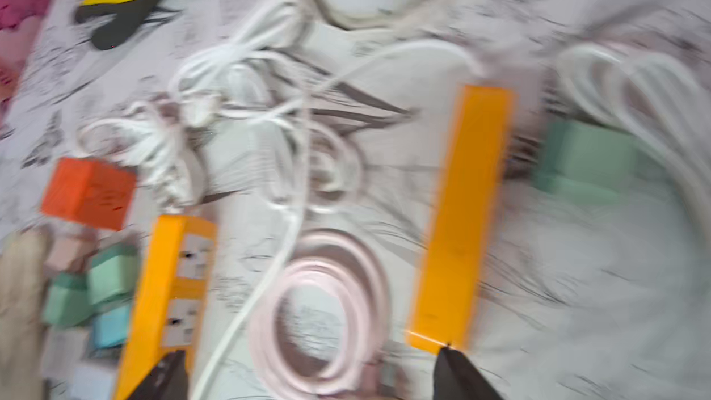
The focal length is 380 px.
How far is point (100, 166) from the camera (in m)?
0.393
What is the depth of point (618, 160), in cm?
22.5
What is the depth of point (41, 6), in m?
0.729
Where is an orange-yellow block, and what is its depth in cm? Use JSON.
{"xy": [462, 207], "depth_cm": 22.9}
